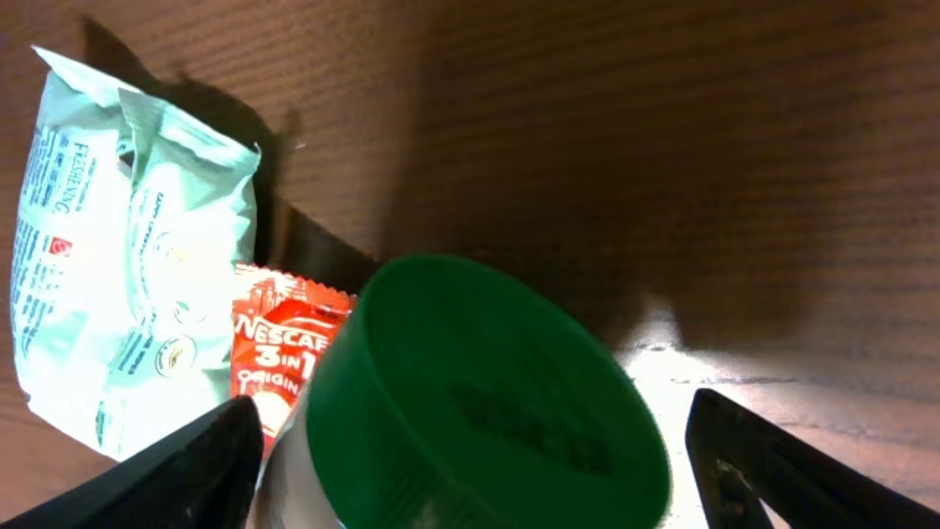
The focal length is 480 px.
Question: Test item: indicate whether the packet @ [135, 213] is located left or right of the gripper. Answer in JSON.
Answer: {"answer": "left"}

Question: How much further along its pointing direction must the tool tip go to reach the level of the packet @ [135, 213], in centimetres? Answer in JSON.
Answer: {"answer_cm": 4.9}

